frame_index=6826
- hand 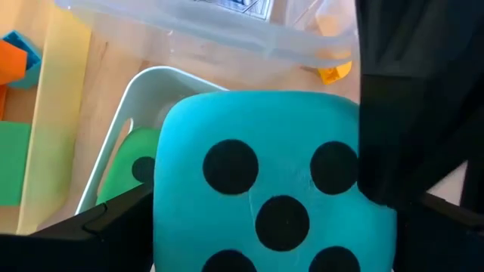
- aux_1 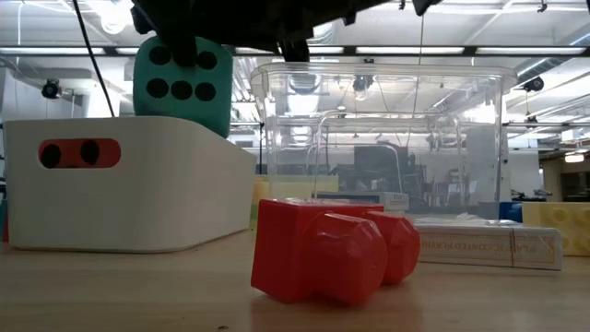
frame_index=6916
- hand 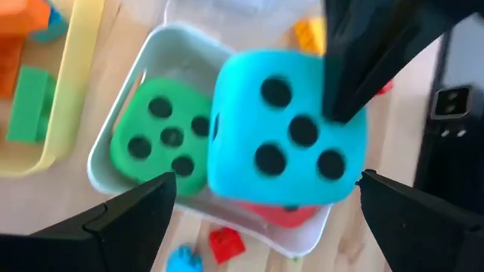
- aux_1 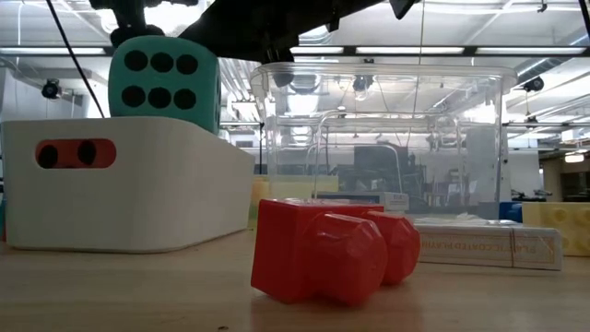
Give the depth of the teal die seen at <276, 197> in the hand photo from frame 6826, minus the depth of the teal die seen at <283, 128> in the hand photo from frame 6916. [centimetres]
-5 cm
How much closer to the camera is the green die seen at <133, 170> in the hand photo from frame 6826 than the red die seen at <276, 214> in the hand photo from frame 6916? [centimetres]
5 cm
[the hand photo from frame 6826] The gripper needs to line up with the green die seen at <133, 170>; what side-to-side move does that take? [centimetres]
8 cm to the left
